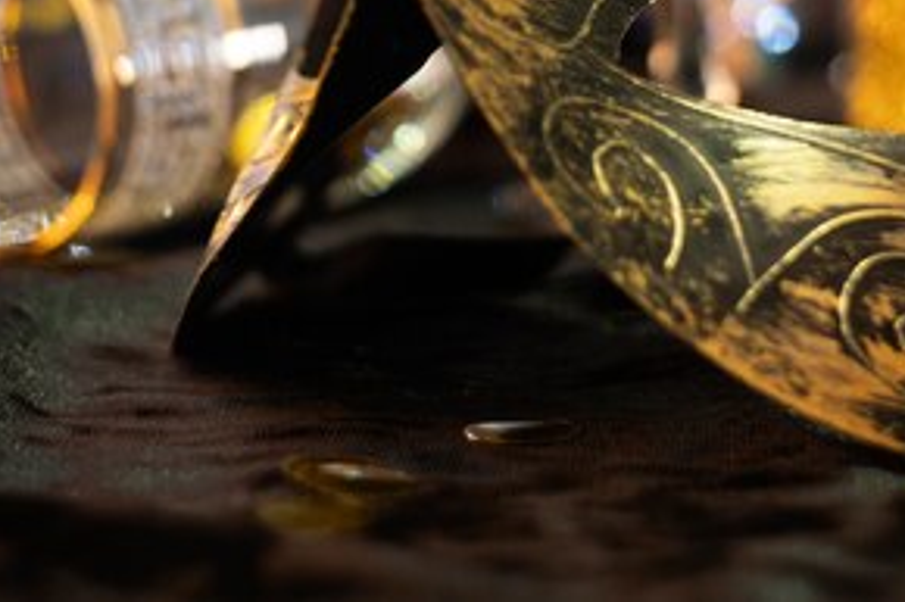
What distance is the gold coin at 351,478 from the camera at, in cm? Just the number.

38.1

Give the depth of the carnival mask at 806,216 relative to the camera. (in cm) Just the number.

38.0

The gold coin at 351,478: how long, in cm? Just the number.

1.6

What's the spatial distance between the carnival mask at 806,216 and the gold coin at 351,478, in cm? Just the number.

5.9

